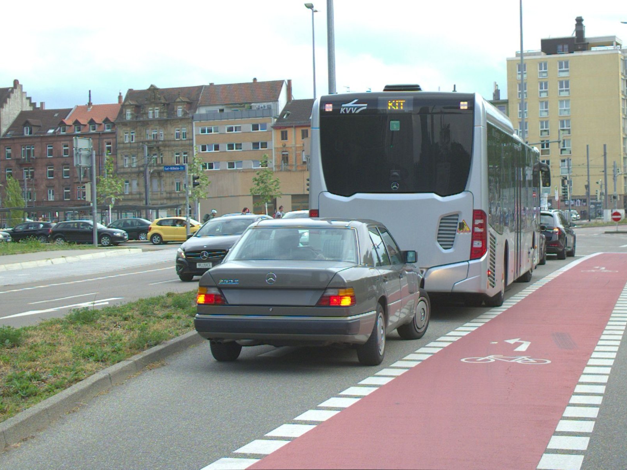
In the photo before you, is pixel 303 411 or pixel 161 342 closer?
pixel 303 411

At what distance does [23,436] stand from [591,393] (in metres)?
4.97

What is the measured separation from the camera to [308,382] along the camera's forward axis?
39.4ft

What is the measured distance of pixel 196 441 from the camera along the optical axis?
900 centimetres

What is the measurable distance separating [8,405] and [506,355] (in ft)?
20.5

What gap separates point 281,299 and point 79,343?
3253 mm

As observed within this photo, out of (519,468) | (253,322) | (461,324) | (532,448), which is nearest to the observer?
(519,468)

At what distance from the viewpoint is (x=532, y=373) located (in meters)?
12.7

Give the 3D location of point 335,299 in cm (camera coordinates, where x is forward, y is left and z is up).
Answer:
(1222, -20, -58)

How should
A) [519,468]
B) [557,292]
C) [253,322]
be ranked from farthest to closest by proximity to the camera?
[557,292]
[253,322]
[519,468]

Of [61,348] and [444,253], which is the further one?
[444,253]

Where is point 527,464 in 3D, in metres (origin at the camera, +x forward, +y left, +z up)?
(8.18, -1.31, -1.39)

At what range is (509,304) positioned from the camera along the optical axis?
21.2m

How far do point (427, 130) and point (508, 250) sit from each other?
2436 mm

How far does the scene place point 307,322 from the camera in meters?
12.2

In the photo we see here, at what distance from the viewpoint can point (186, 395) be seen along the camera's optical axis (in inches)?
435

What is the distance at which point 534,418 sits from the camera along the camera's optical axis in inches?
392

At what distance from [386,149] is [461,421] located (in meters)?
9.16

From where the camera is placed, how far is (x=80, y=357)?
1298cm

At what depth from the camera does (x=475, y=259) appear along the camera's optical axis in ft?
60.2

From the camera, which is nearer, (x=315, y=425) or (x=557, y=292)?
(x=315, y=425)

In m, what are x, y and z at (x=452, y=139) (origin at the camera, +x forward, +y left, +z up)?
(18.35, -1.90, 1.30)

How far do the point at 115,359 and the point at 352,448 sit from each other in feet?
15.4
